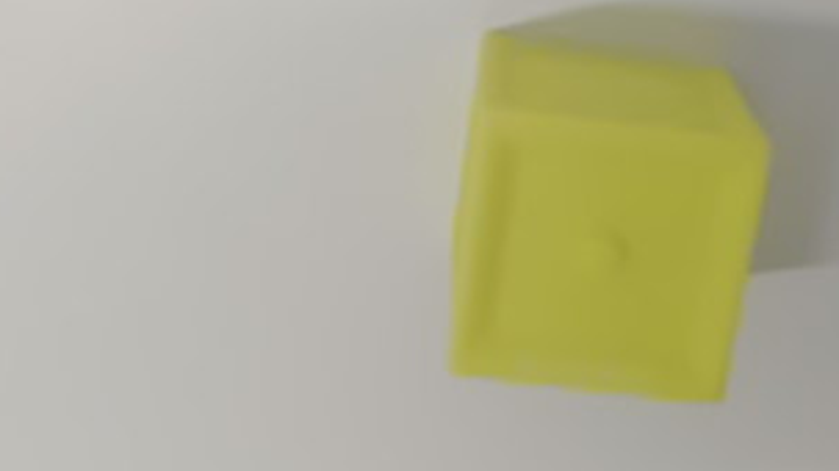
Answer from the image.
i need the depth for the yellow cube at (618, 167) ~25.7 centimeters
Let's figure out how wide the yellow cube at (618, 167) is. ~5.5 centimeters
